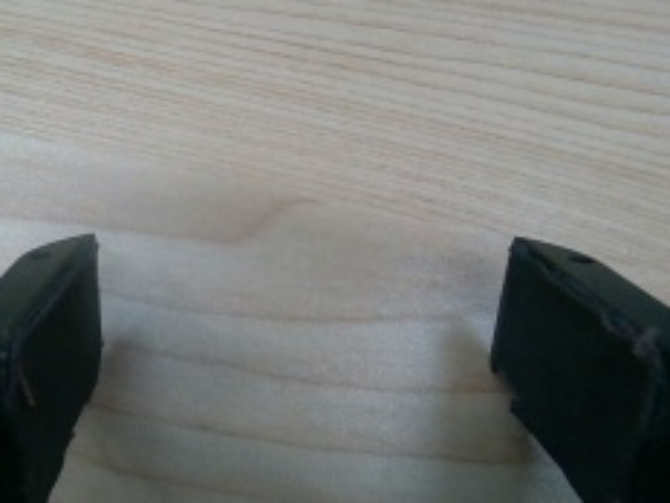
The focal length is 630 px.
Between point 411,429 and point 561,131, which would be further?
point 561,131

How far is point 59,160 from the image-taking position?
132 mm

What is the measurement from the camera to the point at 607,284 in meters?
0.09

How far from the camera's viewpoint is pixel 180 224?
5.10 inches

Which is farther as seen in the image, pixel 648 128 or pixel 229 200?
pixel 648 128

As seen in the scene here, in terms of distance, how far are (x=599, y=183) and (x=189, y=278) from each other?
3.61 inches

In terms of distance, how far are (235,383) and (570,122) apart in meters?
0.10

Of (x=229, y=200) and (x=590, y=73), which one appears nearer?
(x=229, y=200)

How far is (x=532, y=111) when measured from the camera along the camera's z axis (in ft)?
0.50

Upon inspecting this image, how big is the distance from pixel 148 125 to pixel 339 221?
0.05 metres

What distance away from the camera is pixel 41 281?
77 mm

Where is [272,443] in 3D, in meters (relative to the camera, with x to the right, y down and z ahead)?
(-0.012, 0.035, 0.114)

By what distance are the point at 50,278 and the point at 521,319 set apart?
0.07m

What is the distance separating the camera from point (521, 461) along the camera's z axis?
12.1cm

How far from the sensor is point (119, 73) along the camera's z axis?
14.3 centimetres

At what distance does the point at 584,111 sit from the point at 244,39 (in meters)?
0.08

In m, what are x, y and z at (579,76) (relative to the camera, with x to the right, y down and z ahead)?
(0.057, -0.042, 0.160)

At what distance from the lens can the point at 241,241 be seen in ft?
0.43

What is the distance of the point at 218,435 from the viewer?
113mm

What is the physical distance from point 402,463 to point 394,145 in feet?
0.22

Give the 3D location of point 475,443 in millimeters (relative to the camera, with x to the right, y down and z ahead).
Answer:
(25, 35, 120)
